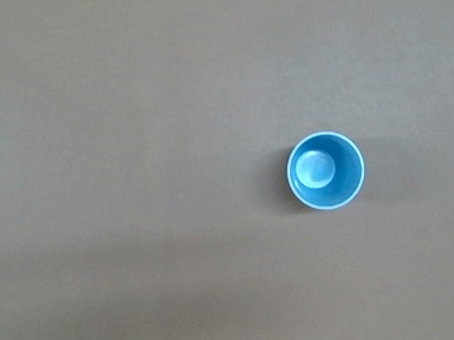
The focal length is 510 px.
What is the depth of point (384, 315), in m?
0.642
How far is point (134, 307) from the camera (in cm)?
65.3
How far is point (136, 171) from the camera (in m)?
0.633
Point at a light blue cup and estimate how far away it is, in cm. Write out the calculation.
Pixel: (324, 163)
Edge pixels: (326, 131), (326, 209)
Size in the image = 209 − 131 = 78 px
Actual size ≈ 8.9 cm
Distance from the camera = focal length × actual size / size in the image = 510 × 8.9 / 78 = 58.2 cm
